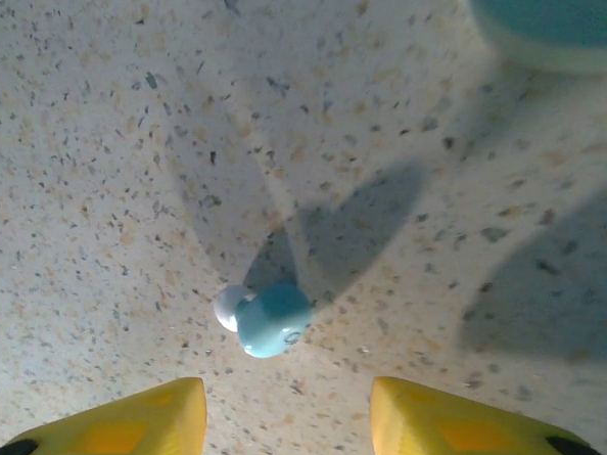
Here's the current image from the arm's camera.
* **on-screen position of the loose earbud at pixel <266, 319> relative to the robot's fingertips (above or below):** above
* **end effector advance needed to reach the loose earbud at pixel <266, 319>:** 0.4 in
